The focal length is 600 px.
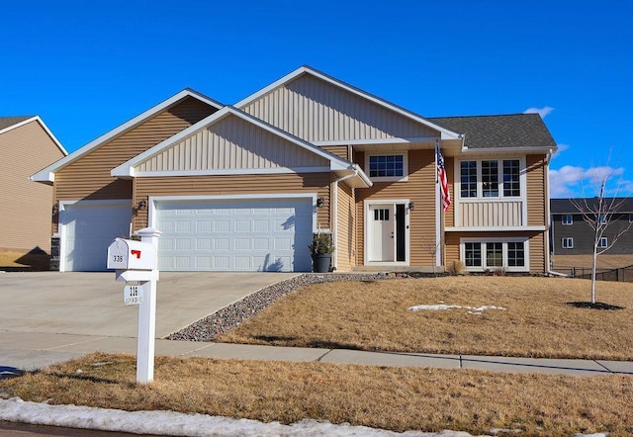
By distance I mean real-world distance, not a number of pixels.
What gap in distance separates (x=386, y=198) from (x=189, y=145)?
7.00 metres

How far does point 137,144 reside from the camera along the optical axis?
70.2 feet

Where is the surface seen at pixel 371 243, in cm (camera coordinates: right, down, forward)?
(193, 89, 2103)

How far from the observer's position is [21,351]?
8633 millimetres

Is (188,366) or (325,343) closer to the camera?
(188,366)

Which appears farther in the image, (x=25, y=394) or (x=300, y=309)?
(x=300, y=309)

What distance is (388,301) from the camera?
12133mm

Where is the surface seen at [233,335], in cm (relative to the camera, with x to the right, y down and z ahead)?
(-138, 196, 999)

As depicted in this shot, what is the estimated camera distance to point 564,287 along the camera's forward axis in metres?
14.6

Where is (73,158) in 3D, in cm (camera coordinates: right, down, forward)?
(-859, -212, 2117)

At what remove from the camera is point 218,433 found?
5062mm

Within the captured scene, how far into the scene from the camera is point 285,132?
58.8 feet

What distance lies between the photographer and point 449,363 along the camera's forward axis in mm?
8094

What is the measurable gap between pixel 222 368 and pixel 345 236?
1208 centimetres

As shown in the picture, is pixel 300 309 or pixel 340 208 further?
pixel 340 208

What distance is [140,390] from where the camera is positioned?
615 centimetres

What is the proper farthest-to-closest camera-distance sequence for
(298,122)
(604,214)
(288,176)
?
1. (298,122)
2. (288,176)
3. (604,214)

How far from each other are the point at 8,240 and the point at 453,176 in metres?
24.0

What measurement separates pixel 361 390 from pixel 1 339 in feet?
21.5

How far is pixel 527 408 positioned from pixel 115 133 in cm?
1872

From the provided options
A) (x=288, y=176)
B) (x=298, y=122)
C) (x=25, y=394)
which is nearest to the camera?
(x=25, y=394)

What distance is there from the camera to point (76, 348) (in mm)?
8922

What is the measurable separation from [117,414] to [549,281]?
13.2m
